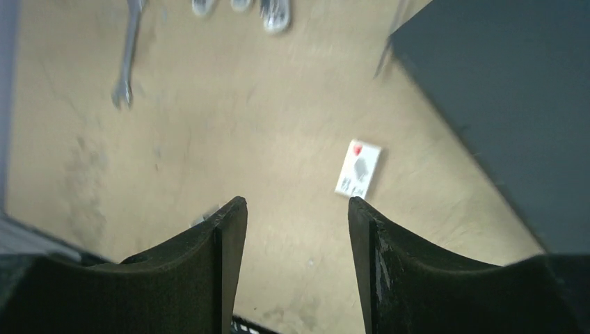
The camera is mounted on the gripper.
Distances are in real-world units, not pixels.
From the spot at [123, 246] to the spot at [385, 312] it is 45.7 cm.
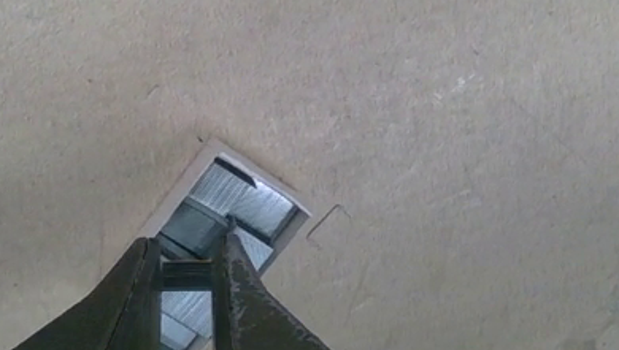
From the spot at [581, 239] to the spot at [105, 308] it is 15.7 cm.
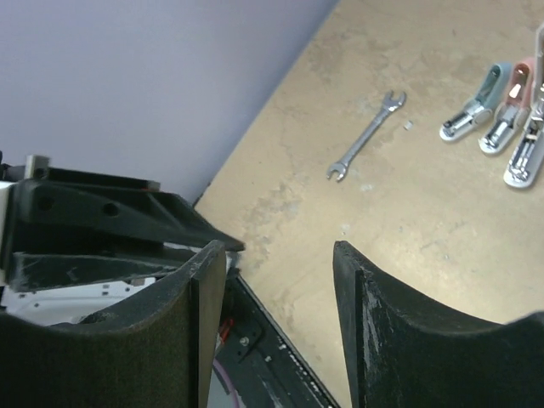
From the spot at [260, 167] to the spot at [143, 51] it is 28.6 cm.
